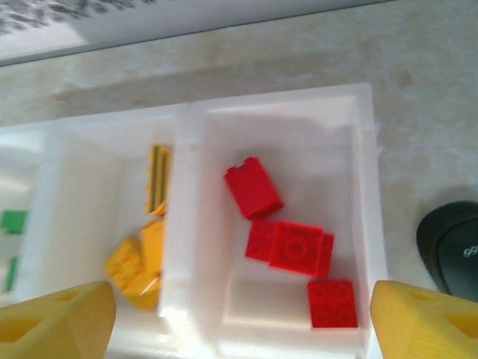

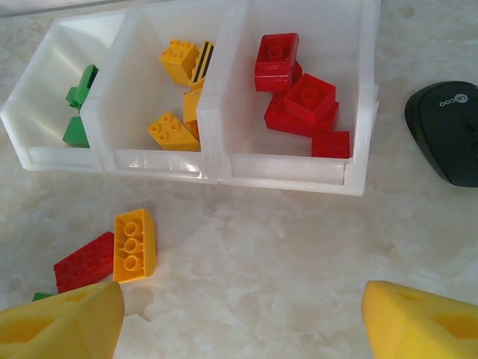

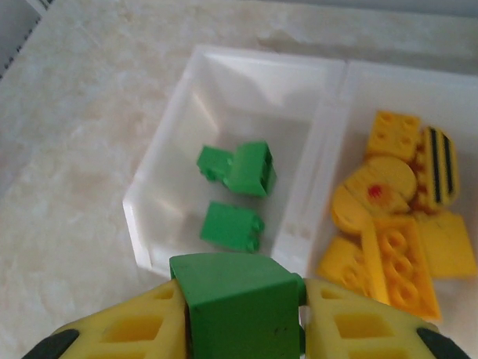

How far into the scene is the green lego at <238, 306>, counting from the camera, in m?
0.07m
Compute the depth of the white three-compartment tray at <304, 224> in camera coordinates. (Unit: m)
0.18m
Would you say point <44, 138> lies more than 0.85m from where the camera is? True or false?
false
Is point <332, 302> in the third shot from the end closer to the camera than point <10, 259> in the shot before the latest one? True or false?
true
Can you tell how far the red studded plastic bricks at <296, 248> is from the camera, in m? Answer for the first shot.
0.20m
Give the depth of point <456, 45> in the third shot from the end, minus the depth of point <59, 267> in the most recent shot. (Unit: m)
-0.04m
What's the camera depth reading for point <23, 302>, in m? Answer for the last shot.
0.30m
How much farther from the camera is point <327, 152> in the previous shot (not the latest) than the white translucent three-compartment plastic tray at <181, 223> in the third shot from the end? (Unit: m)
0.06m
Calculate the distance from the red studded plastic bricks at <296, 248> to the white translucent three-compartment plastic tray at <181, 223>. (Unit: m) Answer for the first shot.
0.08m
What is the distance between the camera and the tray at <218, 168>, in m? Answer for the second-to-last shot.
0.26m
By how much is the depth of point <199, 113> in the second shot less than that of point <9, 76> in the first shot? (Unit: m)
0.17m
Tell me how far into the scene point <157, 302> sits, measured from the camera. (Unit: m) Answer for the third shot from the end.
0.26m
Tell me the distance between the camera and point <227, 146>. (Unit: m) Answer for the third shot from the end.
0.25m
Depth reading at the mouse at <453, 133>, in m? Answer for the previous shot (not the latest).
0.23m
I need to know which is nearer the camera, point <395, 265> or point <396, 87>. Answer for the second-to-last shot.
point <395, 265>
